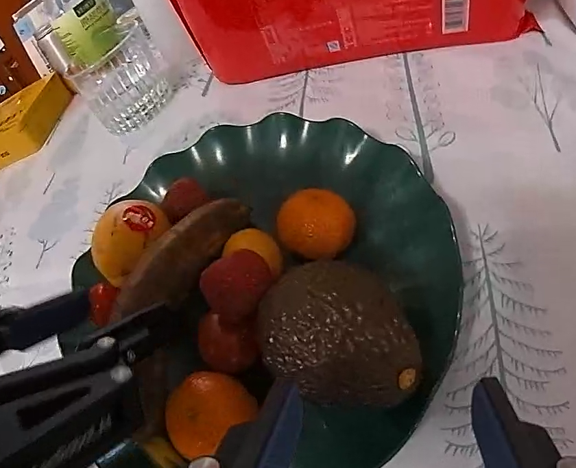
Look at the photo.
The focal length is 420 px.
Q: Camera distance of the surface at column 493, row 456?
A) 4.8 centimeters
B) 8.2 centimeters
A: B)
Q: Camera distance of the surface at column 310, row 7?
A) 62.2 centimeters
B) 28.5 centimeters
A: B)
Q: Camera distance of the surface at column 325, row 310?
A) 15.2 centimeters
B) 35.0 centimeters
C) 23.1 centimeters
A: A)
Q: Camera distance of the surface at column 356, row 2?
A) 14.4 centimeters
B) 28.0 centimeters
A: B)
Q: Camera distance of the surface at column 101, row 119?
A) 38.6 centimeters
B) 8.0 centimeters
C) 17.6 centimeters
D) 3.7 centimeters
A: A)
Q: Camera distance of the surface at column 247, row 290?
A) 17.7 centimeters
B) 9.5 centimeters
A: A)
